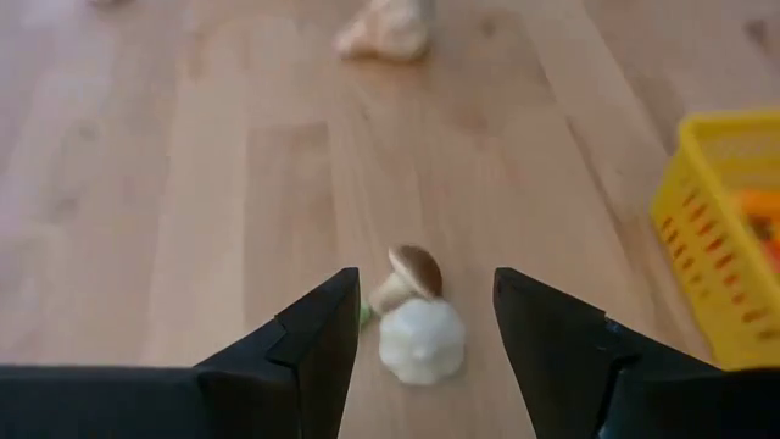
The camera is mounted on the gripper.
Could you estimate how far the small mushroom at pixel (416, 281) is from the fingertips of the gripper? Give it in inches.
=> It measures 2.3 in.
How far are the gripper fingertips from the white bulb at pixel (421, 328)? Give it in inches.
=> It measures 1.9 in.
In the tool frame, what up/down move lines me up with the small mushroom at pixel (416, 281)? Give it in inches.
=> Go 1.0 in down.
